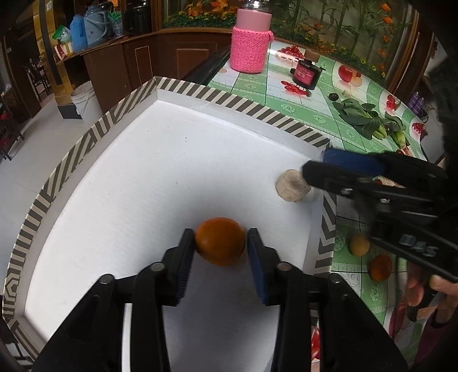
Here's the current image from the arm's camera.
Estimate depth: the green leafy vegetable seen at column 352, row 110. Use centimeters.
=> 26.0
